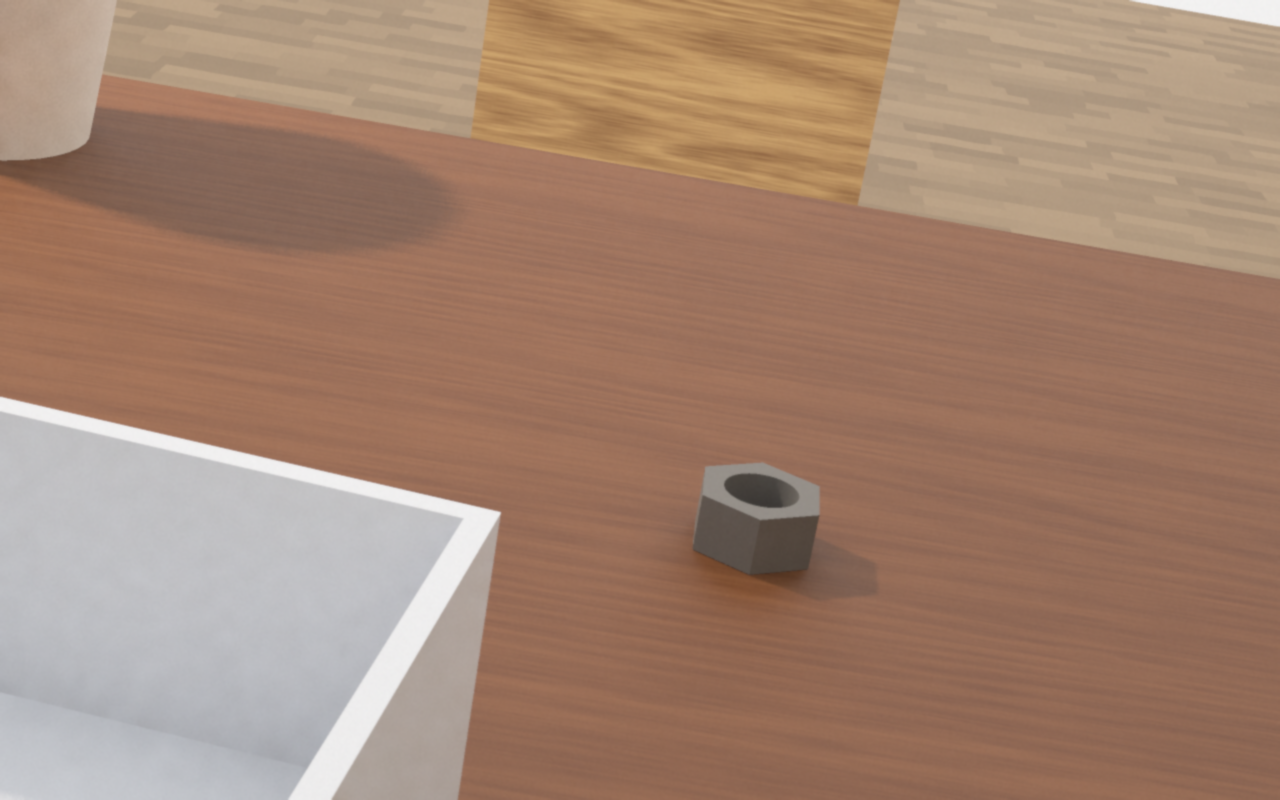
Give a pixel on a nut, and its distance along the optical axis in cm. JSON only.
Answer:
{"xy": [756, 518], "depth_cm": 49.1}

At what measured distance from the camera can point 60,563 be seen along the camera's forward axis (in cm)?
39.2

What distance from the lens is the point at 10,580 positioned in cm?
39.5

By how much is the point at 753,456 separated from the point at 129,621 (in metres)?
0.199

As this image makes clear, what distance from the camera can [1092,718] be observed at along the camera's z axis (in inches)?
18.23

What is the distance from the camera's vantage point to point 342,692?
0.390m

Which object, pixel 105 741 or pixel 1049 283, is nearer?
pixel 105 741

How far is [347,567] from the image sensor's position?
1.251 ft

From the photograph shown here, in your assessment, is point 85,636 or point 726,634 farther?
point 726,634

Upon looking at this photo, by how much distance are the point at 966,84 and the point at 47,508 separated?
383.8 centimetres

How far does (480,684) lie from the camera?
438mm

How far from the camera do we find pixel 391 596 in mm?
382

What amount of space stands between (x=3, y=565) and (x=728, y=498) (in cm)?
16.5

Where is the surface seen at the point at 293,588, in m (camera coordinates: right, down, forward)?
(-0.058, 0.031, 0.385)

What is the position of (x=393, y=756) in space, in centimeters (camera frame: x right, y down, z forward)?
(-3.5, 5.1, 33.2)

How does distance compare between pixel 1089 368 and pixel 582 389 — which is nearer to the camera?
pixel 582 389

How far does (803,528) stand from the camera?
49.7 centimetres

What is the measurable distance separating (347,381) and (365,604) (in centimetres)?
17.9
